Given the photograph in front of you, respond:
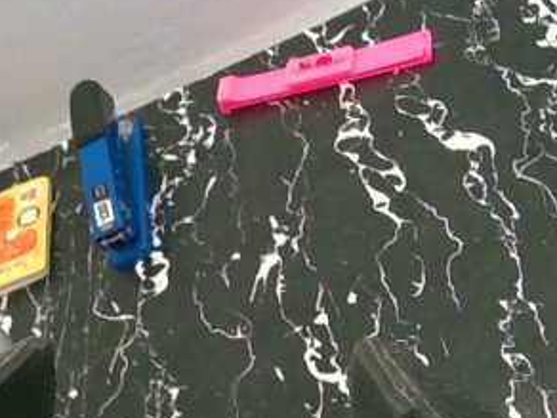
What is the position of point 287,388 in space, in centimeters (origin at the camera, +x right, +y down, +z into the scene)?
(0.4, 9.8, 40.7)

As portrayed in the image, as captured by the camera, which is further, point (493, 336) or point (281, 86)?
point (281, 86)

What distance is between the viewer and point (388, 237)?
1.453 ft

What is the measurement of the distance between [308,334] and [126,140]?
0.247m

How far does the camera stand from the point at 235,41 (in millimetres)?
614

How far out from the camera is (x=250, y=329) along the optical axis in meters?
0.441

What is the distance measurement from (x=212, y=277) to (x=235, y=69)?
0.200m

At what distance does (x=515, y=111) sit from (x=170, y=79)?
28.7 cm

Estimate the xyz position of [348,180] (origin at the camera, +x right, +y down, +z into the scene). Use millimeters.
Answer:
(44, -17, 483)

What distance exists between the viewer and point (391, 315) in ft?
1.345

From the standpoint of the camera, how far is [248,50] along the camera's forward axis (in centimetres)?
61.3

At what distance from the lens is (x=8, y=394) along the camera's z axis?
4.44 inches

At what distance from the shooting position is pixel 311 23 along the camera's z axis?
60.3 cm

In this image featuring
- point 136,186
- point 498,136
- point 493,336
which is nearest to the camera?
point 493,336

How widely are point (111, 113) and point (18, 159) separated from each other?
14.2 centimetres

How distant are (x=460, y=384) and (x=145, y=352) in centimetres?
19.7

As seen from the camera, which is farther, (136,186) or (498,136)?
(136,186)

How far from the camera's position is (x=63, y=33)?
1.971 feet

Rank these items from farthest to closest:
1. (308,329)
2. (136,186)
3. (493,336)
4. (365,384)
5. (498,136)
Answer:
(136,186) > (498,136) > (308,329) > (493,336) > (365,384)

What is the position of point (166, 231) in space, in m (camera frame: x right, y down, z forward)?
(-0.078, 0.016, 0.522)

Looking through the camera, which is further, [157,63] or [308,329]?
[157,63]

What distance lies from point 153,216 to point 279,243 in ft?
0.365

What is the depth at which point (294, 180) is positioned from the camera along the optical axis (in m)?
0.503
